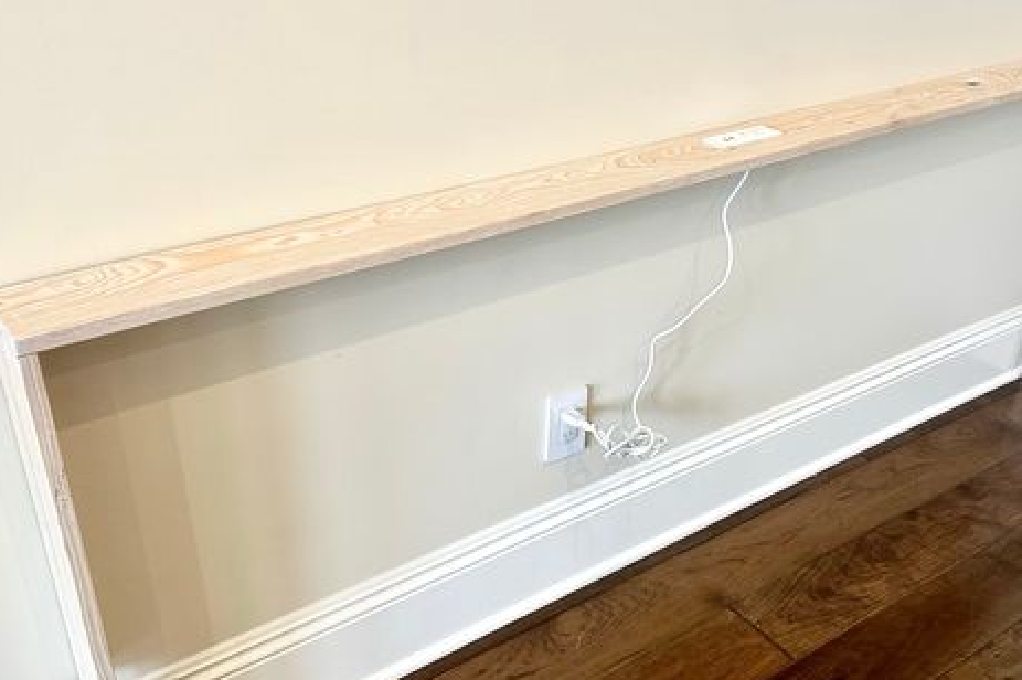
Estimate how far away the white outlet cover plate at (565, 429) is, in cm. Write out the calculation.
Edge pixels: (567, 388), (564, 460)
True span ≈ 10.4 cm
Apparent span = √((567 - 564)² + (460 - 388)²) = 72 px
Focal length ≈ 1190 px
Distance = focal length × true span / apparent span = 1190 × 10.4 / 72 = 171.9 cm
